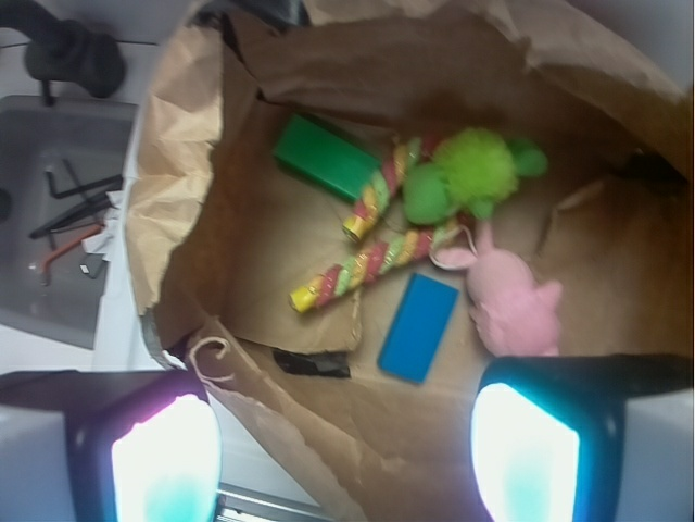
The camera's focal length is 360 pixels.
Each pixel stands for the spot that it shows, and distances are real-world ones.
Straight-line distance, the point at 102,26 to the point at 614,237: 0.42 m.
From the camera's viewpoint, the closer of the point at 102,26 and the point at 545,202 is the point at 545,202.
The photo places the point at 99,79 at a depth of 0.27 m.
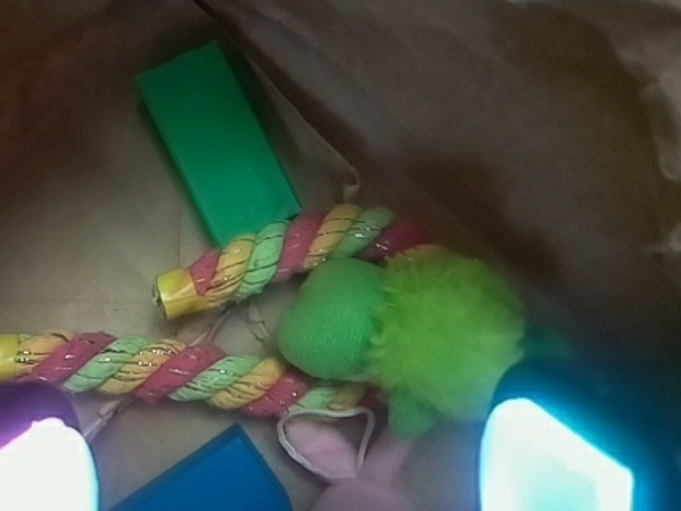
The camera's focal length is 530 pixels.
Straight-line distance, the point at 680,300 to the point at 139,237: 0.15 m.
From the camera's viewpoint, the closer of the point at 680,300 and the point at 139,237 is the point at 680,300.
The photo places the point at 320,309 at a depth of 0.14 m.
